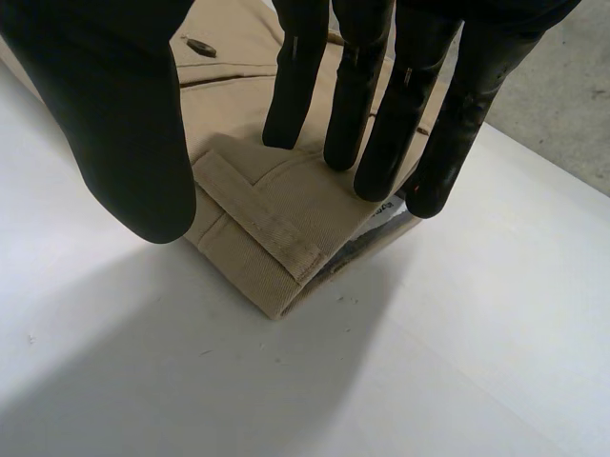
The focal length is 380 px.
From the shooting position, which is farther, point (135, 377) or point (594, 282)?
point (594, 282)

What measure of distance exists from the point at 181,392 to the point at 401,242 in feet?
0.45

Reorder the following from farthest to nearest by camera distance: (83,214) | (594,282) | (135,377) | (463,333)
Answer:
(594,282)
(463,333)
(83,214)
(135,377)

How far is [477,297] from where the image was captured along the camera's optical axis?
198 millimetres

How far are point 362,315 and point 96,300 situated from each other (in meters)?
0.10

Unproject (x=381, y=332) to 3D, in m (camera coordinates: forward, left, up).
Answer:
(0.155, -0.033, -0.044)

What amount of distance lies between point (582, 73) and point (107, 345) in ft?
2.15

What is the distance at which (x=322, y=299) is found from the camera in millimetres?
154

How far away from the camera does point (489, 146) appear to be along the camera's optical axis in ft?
1.62

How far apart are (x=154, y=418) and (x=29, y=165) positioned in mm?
111

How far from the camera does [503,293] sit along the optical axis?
210 mm

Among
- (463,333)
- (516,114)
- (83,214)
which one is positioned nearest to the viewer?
(83,214)

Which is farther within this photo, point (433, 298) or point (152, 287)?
point (433, 298)

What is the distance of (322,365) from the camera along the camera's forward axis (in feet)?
0.44

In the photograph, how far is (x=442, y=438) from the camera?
13.2cm

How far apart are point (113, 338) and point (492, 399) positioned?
0.15 meters

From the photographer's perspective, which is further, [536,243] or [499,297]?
[536,243]

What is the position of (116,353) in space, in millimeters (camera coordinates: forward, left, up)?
(110, 54, -38)

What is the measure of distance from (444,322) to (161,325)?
4.94 inches

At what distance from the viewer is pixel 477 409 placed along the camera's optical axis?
147mm

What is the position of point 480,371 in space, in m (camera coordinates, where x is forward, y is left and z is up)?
(0.162, -0.078, -0.064)

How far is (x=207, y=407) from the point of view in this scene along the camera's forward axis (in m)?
0.11

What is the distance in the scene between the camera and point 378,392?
0.442ft
